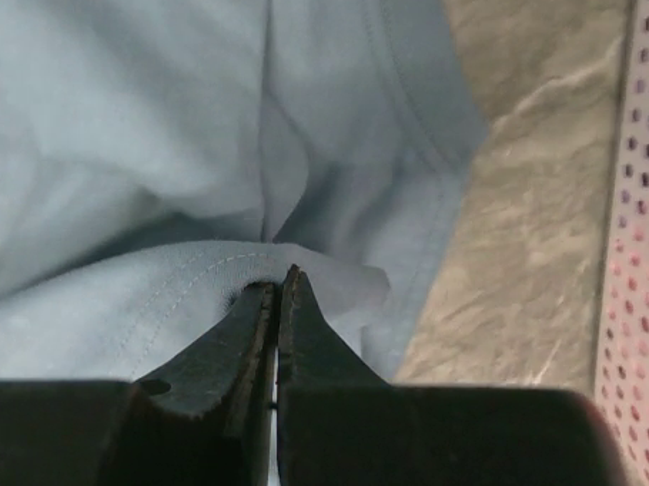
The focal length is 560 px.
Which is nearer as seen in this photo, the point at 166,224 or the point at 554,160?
the point at 166,224

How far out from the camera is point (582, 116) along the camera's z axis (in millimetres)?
230

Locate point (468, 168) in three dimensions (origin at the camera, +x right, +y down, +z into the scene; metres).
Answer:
(0.058, -0.030, 0.228)

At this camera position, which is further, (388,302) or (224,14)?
(388,302)

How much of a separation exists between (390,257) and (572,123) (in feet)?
0.304

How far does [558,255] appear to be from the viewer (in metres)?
0.257

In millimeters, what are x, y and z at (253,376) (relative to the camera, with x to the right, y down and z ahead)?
(-11, 20, 84)

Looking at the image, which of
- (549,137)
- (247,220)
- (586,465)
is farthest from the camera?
(549,137)

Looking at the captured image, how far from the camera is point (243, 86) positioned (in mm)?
191

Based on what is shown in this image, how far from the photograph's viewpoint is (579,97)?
8.92 inches

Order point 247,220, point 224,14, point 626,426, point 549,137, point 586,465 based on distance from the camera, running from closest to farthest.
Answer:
point 586,465
point 224,14
point 247,220
point 549,137
point 626,426

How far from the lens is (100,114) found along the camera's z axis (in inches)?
7.08

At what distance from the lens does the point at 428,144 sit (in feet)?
0.717

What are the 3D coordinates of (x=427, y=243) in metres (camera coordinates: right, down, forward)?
(0.043, 0.000, 0.237)

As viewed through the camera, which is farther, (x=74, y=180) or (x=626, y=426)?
(x=626, y=426)

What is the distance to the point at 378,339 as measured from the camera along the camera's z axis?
0.821ft

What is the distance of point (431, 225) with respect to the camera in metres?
0.234

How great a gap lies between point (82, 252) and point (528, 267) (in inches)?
7.41

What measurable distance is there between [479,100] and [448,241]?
0.060 m

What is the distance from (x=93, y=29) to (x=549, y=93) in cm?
17.1

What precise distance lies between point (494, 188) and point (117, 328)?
0.157 metres

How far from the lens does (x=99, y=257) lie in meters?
0.208

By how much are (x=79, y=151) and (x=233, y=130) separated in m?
0.053
